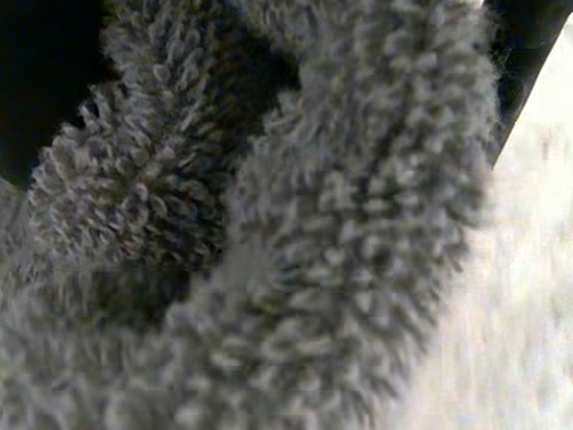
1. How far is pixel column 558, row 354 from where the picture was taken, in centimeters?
54.5 centimeters.
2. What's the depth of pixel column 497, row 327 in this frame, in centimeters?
53.6 centimeters.
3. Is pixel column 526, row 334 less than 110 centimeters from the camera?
Yes.
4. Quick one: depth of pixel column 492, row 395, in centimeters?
52.0 centimeters.
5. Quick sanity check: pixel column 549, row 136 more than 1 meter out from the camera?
No.
